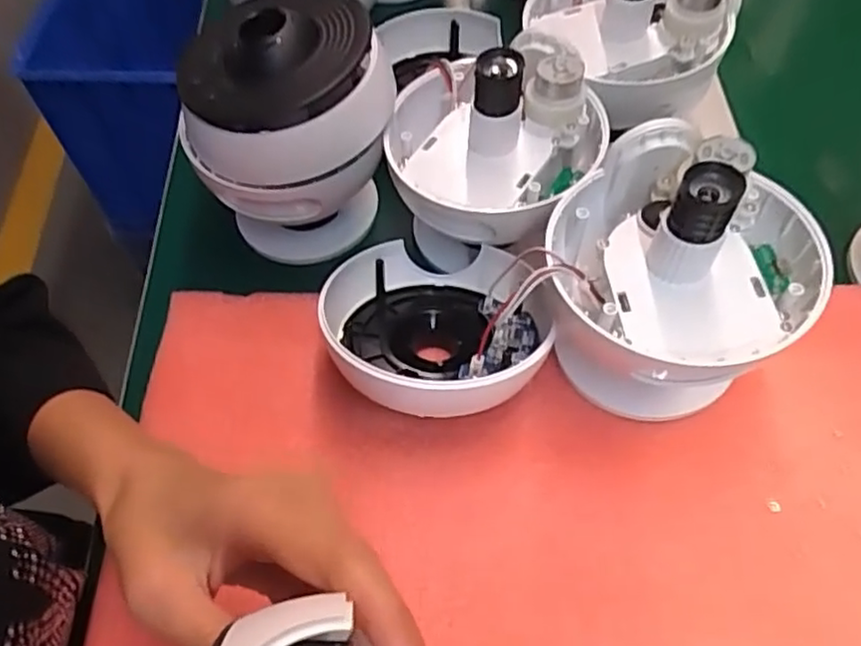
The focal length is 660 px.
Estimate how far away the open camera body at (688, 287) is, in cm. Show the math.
Edges: (671, 117), (671, 420)
True span ≈ 14.0 cm
Apparent span = 420 - 117 = 303 px
Distance = focal length × true span / apparent span = 660 × 14.0 / 303 = 30.5 cm
